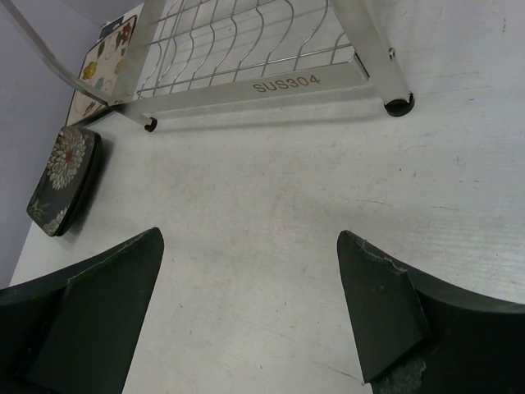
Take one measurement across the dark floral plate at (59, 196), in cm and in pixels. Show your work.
Physical span ≈ 19.5 cm
Edge pixels: (44, 231), (87, 129)
Span in pixels = √((87 − 44)² + (231 − 129)²) = 111 px
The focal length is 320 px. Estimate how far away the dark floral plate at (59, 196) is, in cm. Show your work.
Depth = focal length × physical span / span in pixels = 320 × 19.5 / 111 = 56.2 cm
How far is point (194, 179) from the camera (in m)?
0.408
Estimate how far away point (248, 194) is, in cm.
34.4
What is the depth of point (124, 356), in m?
0.110
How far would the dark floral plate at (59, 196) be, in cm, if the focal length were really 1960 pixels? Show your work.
Depth = focal length × physical span / span in pixels = 1960 × 19.5 / 111 = 344.3 cm
